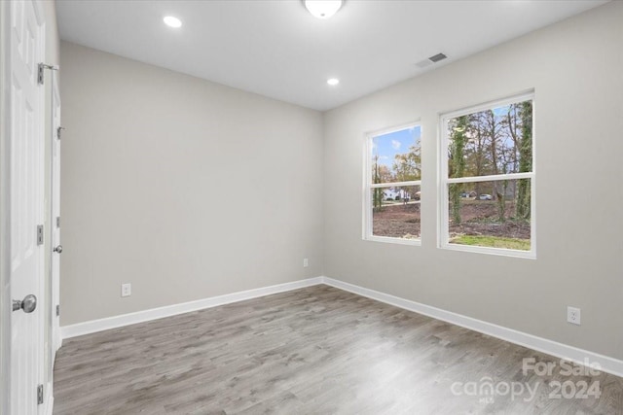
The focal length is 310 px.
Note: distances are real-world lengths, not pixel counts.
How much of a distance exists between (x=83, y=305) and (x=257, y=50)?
3.12 meters

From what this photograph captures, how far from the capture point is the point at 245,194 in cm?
421

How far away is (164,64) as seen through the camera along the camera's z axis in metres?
3.46

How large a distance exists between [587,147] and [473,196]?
41.8 inches

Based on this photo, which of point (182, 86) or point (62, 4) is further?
point (182, 86)

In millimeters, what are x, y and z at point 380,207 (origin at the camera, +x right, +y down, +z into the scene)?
(992, 0, 4410)

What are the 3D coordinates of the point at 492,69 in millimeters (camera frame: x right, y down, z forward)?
(1818, -1392, 3072)

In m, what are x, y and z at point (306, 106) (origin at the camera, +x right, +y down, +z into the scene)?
(-0.09, -1.61, 4.86)

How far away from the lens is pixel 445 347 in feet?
9.12

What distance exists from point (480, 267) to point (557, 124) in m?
1.49

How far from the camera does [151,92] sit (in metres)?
3.46

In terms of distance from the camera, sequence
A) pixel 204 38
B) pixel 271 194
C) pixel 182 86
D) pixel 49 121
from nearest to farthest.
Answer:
pixel 49 121 < pixel 204 38 < pixel 182 86 < pixel 271 194

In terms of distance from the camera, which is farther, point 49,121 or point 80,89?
point 80,89

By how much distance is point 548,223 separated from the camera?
2711 mm

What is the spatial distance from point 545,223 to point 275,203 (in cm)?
319

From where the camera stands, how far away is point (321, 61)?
134 inches

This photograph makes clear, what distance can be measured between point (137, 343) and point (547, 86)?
4420 millimetres

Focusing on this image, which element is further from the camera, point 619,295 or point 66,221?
point 66,221

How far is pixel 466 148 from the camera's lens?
344 cm

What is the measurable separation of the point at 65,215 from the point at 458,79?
427 cm

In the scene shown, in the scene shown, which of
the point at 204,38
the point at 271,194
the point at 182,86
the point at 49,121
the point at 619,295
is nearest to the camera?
the point at 49,121

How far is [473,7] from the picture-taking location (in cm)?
247

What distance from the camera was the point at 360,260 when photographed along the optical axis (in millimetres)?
4477
